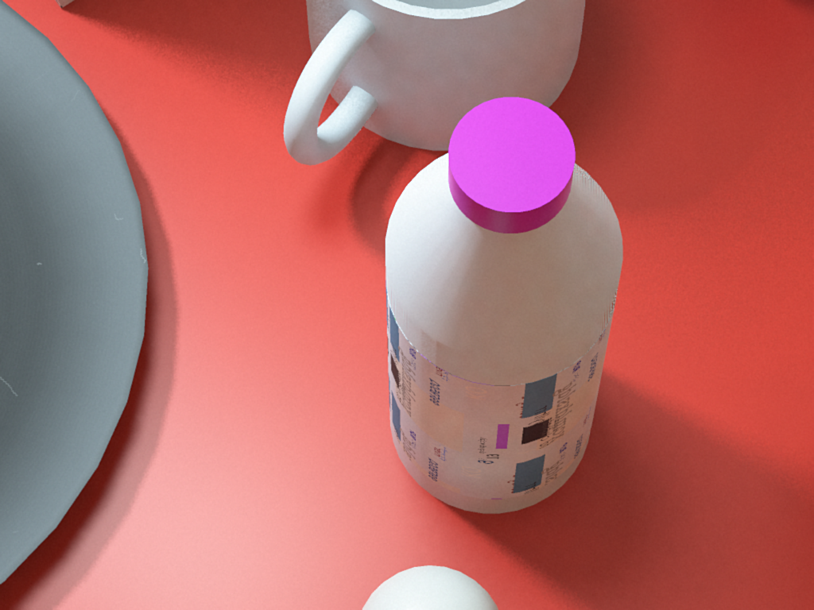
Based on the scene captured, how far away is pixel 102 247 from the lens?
81.1 cm

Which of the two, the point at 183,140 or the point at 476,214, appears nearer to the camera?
the point at 476,214

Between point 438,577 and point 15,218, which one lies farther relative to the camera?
point 15,218

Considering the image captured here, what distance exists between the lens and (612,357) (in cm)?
81.5

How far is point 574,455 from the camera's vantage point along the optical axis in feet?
2.565

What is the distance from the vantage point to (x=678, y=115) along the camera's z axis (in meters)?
0.845

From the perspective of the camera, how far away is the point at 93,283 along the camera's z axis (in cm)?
80.8

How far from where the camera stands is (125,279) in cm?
80.5

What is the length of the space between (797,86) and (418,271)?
227 mm

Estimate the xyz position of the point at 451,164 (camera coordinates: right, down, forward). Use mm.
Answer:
(11, -33, 627)

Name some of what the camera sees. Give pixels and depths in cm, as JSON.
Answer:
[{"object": "bottle", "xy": [499, 310], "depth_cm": 65.9}]

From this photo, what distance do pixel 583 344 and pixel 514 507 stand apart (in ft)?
0.402

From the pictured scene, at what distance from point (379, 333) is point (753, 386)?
116 mm

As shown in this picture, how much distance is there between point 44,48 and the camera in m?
0.832

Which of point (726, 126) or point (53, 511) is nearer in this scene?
point (53, 511)

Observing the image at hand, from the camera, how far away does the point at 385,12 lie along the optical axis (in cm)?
76.1

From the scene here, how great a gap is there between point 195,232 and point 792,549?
0.208 metres

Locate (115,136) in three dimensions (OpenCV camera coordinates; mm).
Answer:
(-90, -52, 821)
